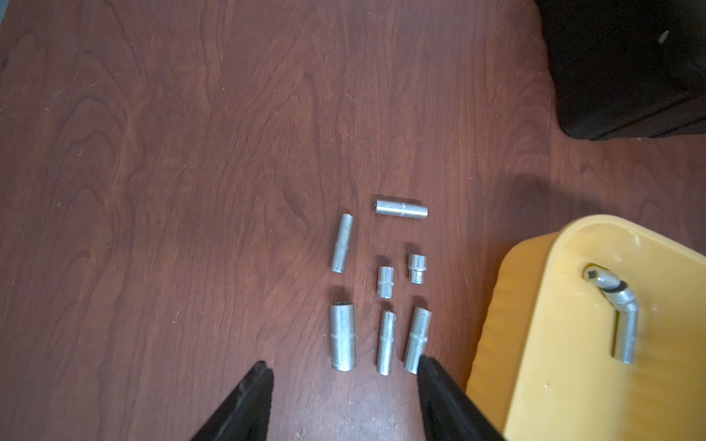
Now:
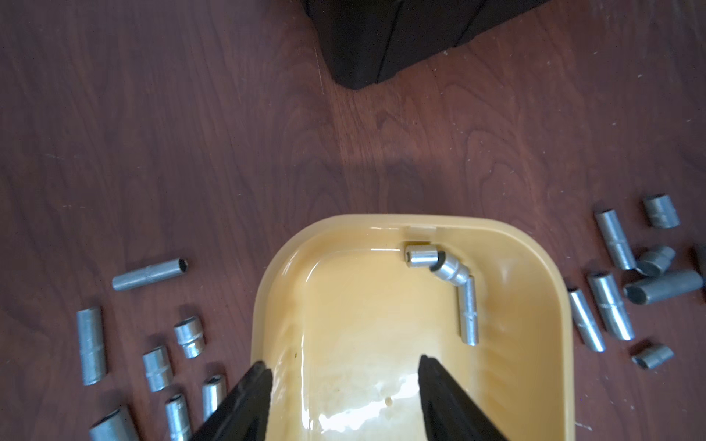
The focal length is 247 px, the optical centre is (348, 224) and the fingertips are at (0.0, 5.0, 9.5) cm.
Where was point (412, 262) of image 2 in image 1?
[597, 279]
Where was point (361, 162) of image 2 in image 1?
[563, 191]
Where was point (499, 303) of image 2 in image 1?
[658, 337]
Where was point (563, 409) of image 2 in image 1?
out of view
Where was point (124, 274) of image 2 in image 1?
[382, 201]
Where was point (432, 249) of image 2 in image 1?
[614, 275]
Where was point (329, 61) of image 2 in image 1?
[566, 114]
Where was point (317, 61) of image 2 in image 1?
[549, 108]
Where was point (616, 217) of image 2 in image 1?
out of view
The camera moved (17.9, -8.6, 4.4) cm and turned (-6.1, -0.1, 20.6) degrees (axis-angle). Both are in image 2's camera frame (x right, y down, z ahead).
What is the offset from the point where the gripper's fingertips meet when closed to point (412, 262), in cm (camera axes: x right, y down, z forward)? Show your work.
Same point in image 1: (597, 279)
Lens distortion: small
Corrected for the turn = (597, 279) rotated by (6.1, 0.1, -20.6) degrees = (597, 162)
Shift in x = 597 - 412 = 185 px
Pixels from centre = 597 - 348 = 249 px
Depth = (focal length × move right - pixels from centre × move ahead) / shift = (247 × 17.9 - 249 × 4.4) / 185 = (4421.3 - 1095.6) / 185 = 3325.7 / 185 = 18.0 cm
Right of the camera ≈ 4.6 cm
Down from the camera ≈ 2.6 cm
Offset = (right, down, depth) - fingertips = (4.6, 2.6, 18.0) - (0.0, 5.0, 9.5) = (4.6, -2.4, 8.5) cm
Between the fingers? no
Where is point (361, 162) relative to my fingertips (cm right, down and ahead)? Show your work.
Same point in image 1: (563, 191)
Lens distortion: small
Corrected for the turn = (563, 191) rotated by (6.1, 0.1, -20.6) degrees = (541, 87)
Shift in x = 541 - 361 = 180 px
Pixels from centre = 541 - 348 = 193 px
Depth = (focal length × move right - pixels from centre × move ahead) / shift = (247 × 17.9 - 193 × 4.4) / 180 = (4421.3 - 849.2) / 180 = 3572.1 / 180 = 19.8 cm
Right of the camera ≈ 1.0 cm
Down from the camera ≈ -4.6 cm
Offset = (right, down, depth) - fingertips = (1.0, -4.6, 19.8) - (0.0, 5.0, 9.5) = (1.0, -9.6, 10.3) cm
Between the fingers? no
